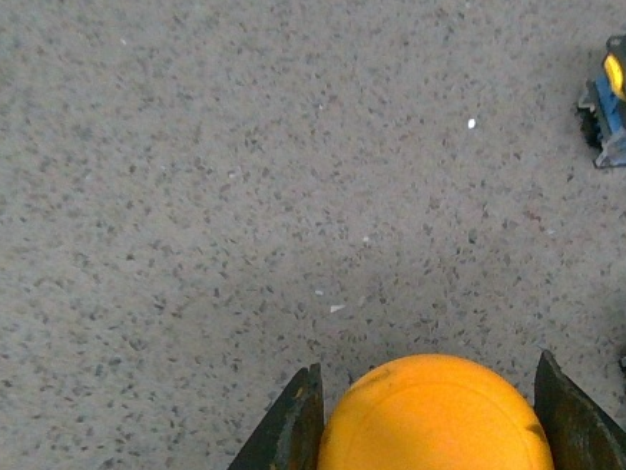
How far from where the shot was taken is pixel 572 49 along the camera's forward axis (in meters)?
0.23

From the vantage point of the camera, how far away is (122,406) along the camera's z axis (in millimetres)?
173

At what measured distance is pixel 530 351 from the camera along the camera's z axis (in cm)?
17.3

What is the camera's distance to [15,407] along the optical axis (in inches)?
6.90

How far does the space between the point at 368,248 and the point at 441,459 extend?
116 millimetres

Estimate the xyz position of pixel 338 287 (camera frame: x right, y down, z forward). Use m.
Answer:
(0.009, 0.017, 0.187)

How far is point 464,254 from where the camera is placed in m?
0.19

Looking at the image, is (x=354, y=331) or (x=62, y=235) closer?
(x=354, y=331)

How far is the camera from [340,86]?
0.22 meters

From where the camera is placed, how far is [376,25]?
9.26 inches

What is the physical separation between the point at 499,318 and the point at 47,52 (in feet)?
0.65

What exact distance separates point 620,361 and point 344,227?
0.10m

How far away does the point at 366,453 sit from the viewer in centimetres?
8.1

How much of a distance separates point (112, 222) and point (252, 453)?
0.472 ft

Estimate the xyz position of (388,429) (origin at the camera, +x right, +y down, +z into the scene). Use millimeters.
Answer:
(11, 29, 82)

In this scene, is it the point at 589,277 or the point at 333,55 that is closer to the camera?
the point at 589,277

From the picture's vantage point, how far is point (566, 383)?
0.08 m

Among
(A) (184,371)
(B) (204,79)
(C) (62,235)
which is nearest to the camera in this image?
(A) (184,371)

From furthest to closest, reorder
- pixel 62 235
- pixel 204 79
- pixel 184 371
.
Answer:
pixel 204 79 > pixel 62 235 > pixel 184 371

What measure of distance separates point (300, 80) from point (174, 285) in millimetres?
92

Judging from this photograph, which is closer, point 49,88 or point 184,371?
point 184,371

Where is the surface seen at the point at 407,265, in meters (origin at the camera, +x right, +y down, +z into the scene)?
(0.032, 0.010, 0.188)

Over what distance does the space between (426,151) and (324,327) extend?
7.6cm
